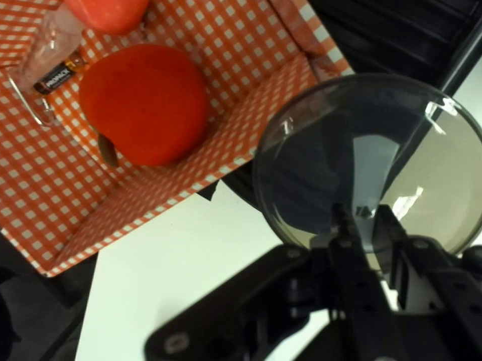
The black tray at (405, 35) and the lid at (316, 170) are 151mm apart.
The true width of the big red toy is 75mm.
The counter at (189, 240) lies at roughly 395mm from the camera.
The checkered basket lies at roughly 213mm from the camera.
